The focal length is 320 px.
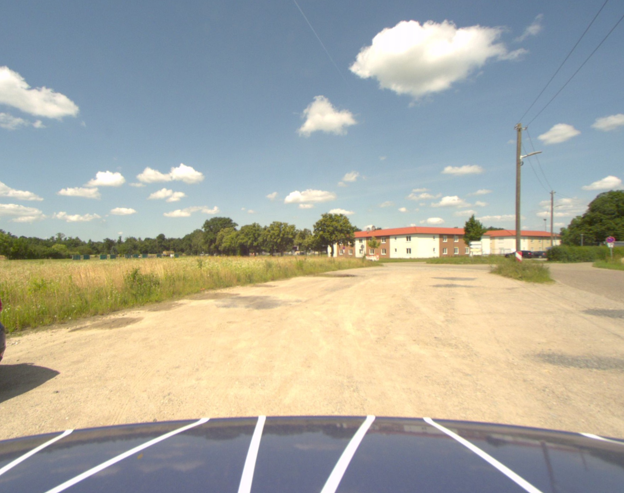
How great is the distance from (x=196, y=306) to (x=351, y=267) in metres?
25.3

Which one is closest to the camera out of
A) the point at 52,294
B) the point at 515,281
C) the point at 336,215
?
the point at 52,294

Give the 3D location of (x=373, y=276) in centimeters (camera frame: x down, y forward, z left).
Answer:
(209, 2263, -392)

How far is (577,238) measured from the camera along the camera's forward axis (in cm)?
9030

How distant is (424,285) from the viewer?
1587 centimetres

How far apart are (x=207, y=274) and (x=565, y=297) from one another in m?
13.3

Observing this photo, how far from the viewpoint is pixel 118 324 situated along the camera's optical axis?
737 cm

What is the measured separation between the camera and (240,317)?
8.37 metres

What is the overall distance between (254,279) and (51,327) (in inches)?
415

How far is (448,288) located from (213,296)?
32.3 feet

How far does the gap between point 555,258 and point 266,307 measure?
4799 cm

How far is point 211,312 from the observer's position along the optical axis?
29.0 ft

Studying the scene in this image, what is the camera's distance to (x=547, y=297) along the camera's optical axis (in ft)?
39.1

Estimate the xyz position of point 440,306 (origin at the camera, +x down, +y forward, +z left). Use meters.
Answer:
(1.77, 10.11, -3.63)

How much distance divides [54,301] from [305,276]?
1740 cm

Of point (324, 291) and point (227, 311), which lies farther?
point (324, 291)

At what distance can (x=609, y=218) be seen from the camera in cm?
8644

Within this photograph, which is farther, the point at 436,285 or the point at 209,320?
the point at 436,285

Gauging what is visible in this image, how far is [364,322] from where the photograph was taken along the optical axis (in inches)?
312

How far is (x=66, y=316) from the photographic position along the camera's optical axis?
7246mm

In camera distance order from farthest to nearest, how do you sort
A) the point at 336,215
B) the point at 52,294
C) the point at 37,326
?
the point at 336,215 → the point at 52,294 → the point at 37,326

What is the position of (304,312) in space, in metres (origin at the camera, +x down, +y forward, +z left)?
(1.89, 9.22, 0.31)

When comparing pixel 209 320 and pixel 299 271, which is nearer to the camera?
pixel 209 320
